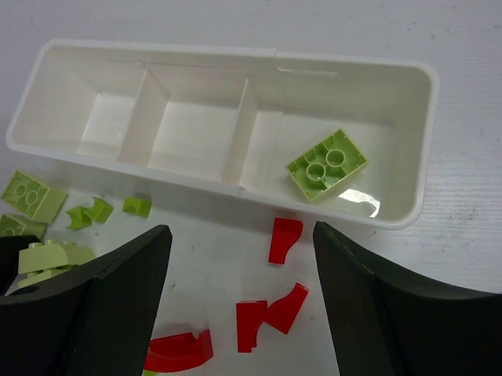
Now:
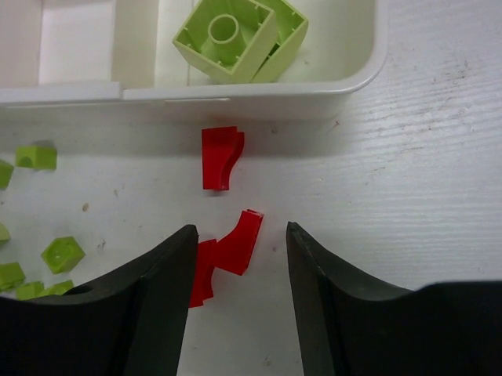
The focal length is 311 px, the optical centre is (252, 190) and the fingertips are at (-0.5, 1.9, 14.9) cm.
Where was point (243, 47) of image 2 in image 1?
[323, 187]
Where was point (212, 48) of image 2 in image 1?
[303, 178]
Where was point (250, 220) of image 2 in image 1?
[299, 293]
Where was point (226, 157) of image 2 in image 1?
[290, 241]
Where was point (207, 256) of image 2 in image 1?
[257, 313]
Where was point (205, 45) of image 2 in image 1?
[299, 173]
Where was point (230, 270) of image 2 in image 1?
[278, 328]
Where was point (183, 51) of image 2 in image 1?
[288, 176]
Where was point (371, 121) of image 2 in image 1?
[400, 236]
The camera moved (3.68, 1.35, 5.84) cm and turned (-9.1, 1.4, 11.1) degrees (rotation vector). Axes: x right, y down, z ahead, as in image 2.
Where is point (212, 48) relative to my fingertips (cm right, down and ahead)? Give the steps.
In image 1: (303, 178)
Lens distortion: small
With the camera's turn undone = (303, 178) rotated by (9.1, -1.4, -11.1) degrees = (288, 119)
Parallax in x = 288 − 212 = 76 px
Pixels from centre = 288 − 252 = 36 px
Depth = (focal length × move right − pixels from centre × move ahead) ÷ parallax = (311 × 3.68 − 36 × 5.84) ÷ 76 = (1144.48 − 210.24) ÷ 76 = 934.24 ÷ 76 = 12.3 cm
Right of the camera = (x − centre x) × depth ÷ focal length = (212 − 252) × 12.3 ÷ 311 = -1.6 cm
Down from the camera = (y − centre y) × depth ÷ focal length = (48 − 190) × 12.3 ÷ 311 = -5.6 cm
From the fingertips = (right, down, depth) − fingertips = (-1.6, -5.6, 12.3) − (-0.5, 1.9, 14.9) = (-1.1, -7.5, -2.6) cm
Would the fingertips close on that exact spot? no
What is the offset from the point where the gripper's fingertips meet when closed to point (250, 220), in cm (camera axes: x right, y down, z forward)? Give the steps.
In image 1: (299, 293)
Lens distortion: small
With the camera's turn undone = (299, 293) rotated by (9.1, -1.4, -11.1) degrees = (303, 231)
Parallax in x = 303 − 250 = 53 px
Pixels from centre = 303 − 252 = 51 px
Depth = (focal length × move right − pixels from centre × move ahead) ÷ parallax = (311 × 3.68 − 51 × 5.84) ÷ 53 = (1144.48 − 297.84) ÷ 53 = 846.64 ÷ 53 = 16.0 cm
Right of the camera = (x − centre x) × depth ÷ focal length = (250 − 252) × 16.0 ÷ 311 = -0.1 cm
Down from the camera = (y − centre y) × depth ÷ focal length = (220 − 190) × 16.0 ÷ 311 = 1.5 cm
From the fingertips = (right, down, depth) − fingertips = (-0.1, 1.5, 16.0) − (-0.5, 1.9, 14.9) = (0.4, -0.4, 1.1) cm
Would the fingertips close on that exact spot? maybe
